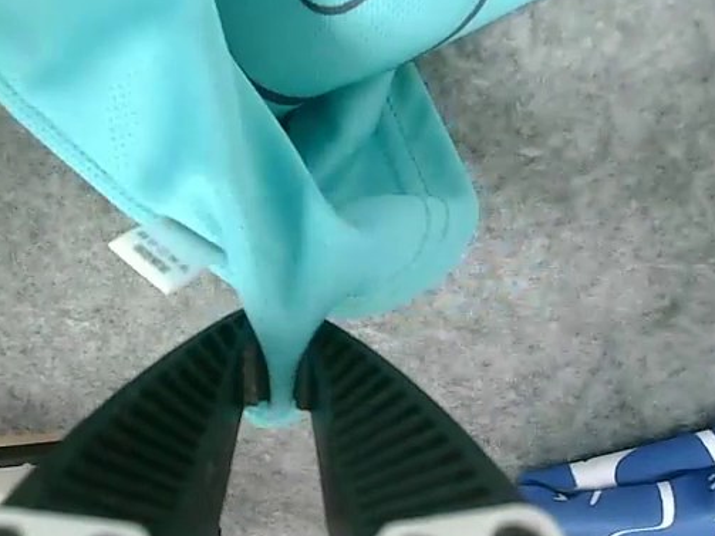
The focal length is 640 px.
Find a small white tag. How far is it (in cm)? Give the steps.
Location: (165, 269)
Endpoints: (114, 239), (191, 281)
Size in the image = √((191 − 114)² + (281 − 239)²) = 88 px
Physical size ≈ 2.9 cm
Distance from the camera = focal length × physical size ÷ size in the image = 640 × 2.9 ÷ 88 = 21.1 cm
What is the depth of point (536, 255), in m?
0.21
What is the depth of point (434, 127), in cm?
17.6
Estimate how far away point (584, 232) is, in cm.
21.0
